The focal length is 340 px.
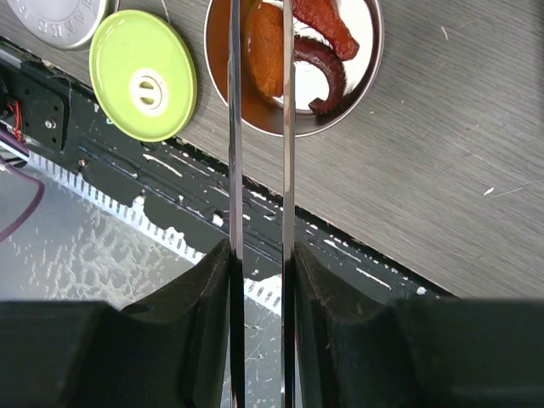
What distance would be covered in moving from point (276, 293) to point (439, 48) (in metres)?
0.275

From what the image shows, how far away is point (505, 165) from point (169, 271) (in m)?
0.363

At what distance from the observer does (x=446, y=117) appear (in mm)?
250

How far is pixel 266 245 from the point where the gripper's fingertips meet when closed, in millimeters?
205

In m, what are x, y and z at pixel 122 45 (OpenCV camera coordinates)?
(-0.132, -0.148, 0.302)

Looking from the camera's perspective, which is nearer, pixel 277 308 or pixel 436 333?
pixel 436 333

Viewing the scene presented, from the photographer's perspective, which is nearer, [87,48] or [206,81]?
[206,81]

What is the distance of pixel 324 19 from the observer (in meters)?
0.232

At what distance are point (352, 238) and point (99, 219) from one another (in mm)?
312

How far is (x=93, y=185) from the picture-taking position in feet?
1.313

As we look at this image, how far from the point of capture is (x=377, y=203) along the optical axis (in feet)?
0.969

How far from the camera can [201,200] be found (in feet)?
1.174

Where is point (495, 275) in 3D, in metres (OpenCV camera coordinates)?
(0.198, 0.059, 0.286)

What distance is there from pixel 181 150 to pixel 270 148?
0.324ft

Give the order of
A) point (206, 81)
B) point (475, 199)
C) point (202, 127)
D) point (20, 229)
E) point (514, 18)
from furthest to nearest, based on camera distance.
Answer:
1. point (20, 229)
2. point (202, 127)
3. point (206, 81)
4. point (475, 199)
5. point (514, 18)

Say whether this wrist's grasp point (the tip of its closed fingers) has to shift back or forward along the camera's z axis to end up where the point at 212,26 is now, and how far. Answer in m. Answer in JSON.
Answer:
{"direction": "forward", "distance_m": 0.070}

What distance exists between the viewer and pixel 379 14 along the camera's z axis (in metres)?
0.219

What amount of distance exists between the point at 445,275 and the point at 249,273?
0.645 ft

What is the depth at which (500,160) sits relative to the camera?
0.250 metres

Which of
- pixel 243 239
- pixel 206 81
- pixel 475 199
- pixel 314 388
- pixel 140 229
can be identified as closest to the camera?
pixel 314 388

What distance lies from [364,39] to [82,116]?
11.92 inches

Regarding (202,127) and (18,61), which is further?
(18,61)

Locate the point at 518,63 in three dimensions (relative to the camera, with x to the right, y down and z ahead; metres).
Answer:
(0.169, -0.098, 0.223)

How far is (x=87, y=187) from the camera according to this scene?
40.5 cm

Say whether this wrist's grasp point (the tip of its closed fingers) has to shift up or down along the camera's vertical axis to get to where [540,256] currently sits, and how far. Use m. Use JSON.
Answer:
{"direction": "down", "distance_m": 0.021}

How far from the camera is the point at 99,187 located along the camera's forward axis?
398mm

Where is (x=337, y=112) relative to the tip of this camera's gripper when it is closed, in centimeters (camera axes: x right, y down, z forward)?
(5.3, -8.6, 9.0)
